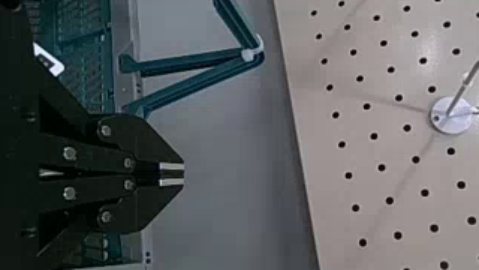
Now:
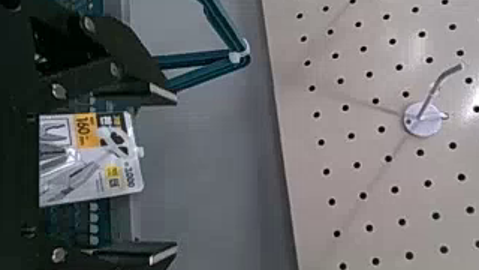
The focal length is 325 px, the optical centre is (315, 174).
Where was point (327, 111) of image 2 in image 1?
[346, 111]
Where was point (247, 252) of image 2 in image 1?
[266, 264]
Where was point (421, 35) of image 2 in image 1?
[446, 25]
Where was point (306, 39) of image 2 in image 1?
[321, 36]
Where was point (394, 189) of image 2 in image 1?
[424, 192]
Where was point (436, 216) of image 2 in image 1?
[472, 221]
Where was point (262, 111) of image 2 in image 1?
[277, 115]
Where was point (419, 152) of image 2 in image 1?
[450, 151]
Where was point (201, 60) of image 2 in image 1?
[209, 61]
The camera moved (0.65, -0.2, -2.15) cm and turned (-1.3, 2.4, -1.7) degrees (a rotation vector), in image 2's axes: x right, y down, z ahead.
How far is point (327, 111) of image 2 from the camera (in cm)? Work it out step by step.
Match in image 1: (346, 111)
Lens distortion: small
Without the rotation = (346, 111) rotated by (1.3, -2.4, 1.7) degrees = (334, 104)
Disparity in x = 334 - 327 = 7 px, too small to triangulate
Estimated depth ~ 31.6 cm
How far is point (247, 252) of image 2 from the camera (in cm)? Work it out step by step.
Match in image 1: (266, 264)
Lens distortion: small
Without the rotation = (266, 264) rotated by (1.3, -2.4, 1.7) degrees = (250, 255)
Disparity in x = 250 - 247 = 3 px, too small to triangulate
Estimated depth ~ 34.0 cm
